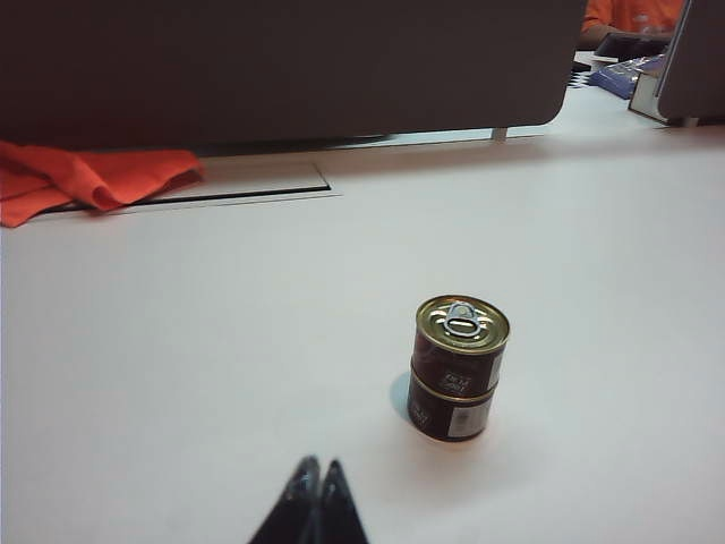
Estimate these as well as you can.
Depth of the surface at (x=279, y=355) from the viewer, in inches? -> 14.6 in
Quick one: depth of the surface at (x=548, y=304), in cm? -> 44.3 cm
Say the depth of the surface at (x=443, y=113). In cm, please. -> 74.8 cm
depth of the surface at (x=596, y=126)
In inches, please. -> 35.7 in
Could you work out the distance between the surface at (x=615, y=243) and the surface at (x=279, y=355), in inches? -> 14.9 in
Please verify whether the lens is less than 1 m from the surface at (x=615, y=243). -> Yes
